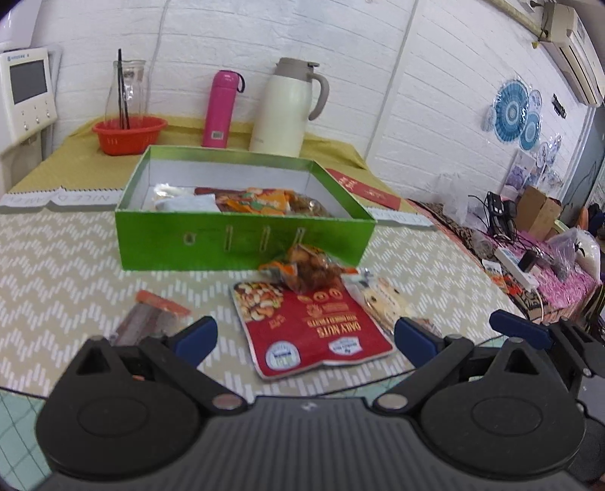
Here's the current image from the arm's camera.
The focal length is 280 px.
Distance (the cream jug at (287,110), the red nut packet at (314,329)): 529 millimetres.
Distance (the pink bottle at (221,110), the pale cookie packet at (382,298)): 553 millimetres.
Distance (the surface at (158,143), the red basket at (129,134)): 134 millimetres.
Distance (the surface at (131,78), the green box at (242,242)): 484 millimetres.
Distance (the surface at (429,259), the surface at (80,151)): 746 millimetres.
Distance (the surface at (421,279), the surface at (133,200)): 388 millimetres.
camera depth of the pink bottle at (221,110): 573 millimetres.
